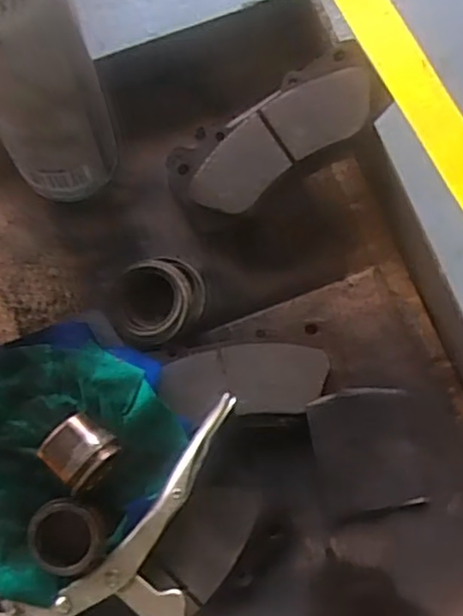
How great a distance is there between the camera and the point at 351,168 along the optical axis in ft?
1.462

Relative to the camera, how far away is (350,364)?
16.61 inches

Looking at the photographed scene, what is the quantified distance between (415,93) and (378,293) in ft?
3.594

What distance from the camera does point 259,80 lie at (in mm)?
464

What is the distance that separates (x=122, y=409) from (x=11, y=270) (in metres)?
0.120

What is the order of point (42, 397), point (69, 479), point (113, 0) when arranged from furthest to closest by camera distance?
1. point (113, 0)
2. point (42, 397)
3. point (69, 479)

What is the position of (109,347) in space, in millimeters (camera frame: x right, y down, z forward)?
(-76, 25, 412)

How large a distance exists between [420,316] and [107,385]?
0.667 feet

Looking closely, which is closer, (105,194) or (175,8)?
(105,194)

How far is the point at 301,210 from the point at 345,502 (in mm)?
185

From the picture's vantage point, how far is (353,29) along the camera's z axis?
1.419m

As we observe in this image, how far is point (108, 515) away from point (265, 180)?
0.225 meters

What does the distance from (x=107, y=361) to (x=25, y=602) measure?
14.4cm

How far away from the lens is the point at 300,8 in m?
0.448

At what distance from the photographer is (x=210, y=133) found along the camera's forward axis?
0.447 m

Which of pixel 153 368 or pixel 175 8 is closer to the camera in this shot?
pixel 153 368

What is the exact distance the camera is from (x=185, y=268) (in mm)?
427

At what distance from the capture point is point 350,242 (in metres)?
0.442

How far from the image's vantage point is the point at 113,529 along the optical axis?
0.379m

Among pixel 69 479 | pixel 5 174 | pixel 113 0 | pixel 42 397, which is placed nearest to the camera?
pixel 69 479

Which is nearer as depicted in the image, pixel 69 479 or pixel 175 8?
pixel 69 479

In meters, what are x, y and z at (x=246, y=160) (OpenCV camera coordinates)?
(0.009, -0.092, 0.425)

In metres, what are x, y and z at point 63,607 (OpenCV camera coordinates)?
(-0.094, 0.167, 0.362)
